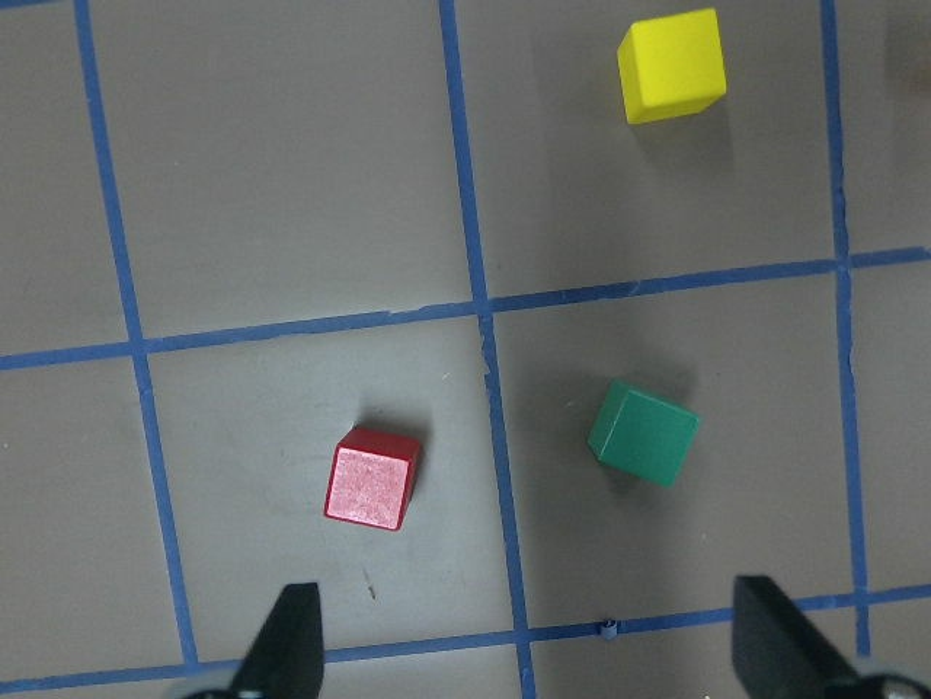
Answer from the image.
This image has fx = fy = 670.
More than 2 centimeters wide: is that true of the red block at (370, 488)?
Yes.
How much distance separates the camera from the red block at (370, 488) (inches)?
16.0 inches from the camera.
